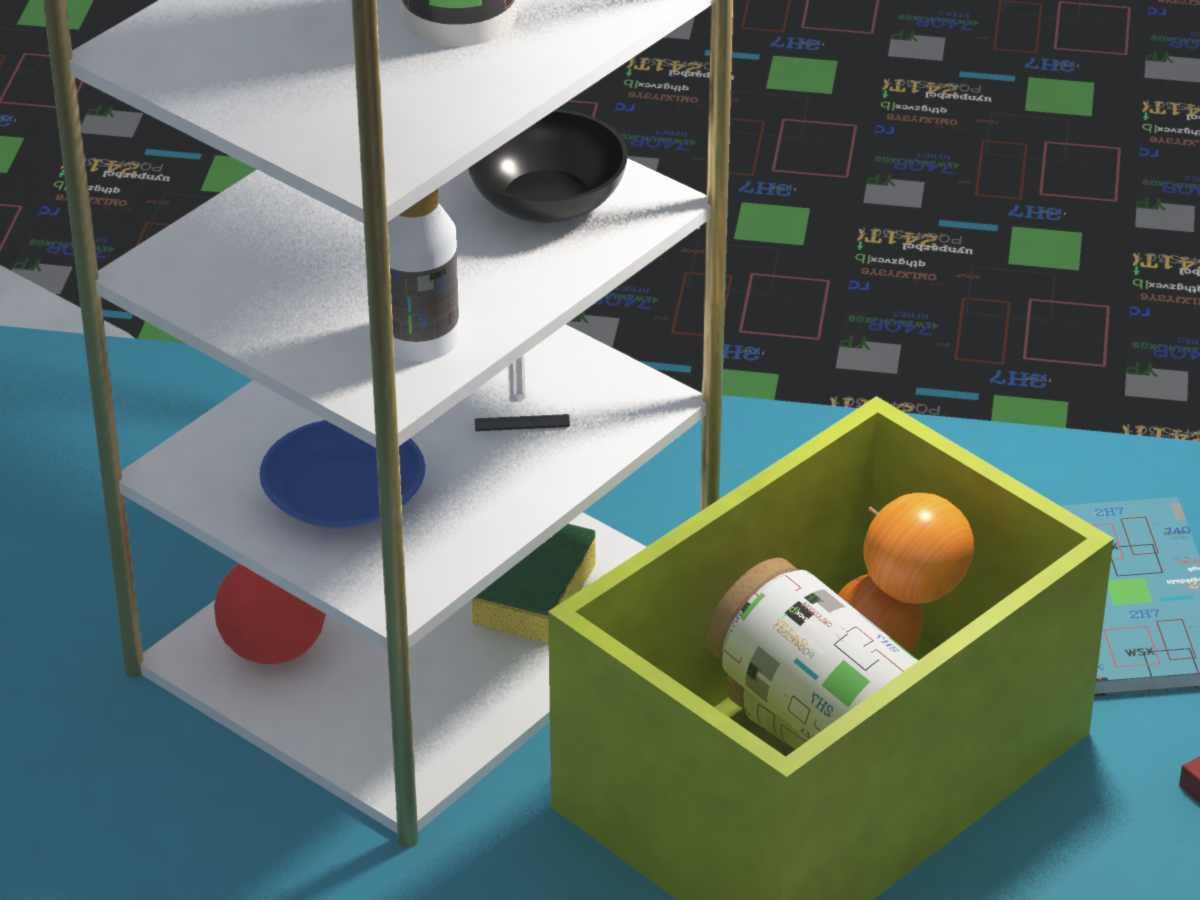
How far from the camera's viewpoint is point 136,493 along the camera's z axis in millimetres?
2196

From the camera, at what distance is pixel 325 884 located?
216.3 cm

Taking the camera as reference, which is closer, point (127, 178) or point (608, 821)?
point (608, 821)

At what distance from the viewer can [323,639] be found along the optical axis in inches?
91.45

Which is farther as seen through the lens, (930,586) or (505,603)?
(505,603)

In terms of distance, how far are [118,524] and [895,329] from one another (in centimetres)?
156.3

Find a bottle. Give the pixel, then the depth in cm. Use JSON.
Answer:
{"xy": [423, 281], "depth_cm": 200.2}

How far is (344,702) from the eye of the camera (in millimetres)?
2275

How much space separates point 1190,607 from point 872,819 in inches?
14.01

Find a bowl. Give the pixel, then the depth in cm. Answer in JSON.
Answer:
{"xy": [553, 168], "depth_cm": 218.4}

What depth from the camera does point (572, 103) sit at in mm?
3975

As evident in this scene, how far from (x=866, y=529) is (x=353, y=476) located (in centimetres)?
35.9

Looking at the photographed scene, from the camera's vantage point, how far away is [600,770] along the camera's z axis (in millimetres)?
2148

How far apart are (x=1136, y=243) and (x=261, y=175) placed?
1.769 meters

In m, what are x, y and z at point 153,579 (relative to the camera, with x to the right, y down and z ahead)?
(-0.310, 0.090, 2.385)

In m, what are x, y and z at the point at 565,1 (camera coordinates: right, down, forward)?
(-0.021, -0.267, 2.047)

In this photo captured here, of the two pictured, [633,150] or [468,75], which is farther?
[633,150]

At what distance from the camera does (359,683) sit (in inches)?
90.14

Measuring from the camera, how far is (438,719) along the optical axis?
2.263m
